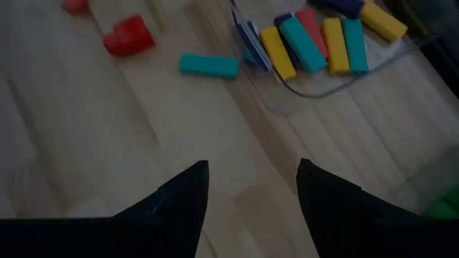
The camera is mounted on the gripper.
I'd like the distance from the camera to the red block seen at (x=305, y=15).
31 cm.
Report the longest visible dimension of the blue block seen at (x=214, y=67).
7 cm.
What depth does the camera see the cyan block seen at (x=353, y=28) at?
31 cm.
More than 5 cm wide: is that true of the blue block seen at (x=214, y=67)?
No.
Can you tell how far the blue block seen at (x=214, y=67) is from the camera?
30 cm.
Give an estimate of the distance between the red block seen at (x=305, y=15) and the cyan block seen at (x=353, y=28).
7 cm.
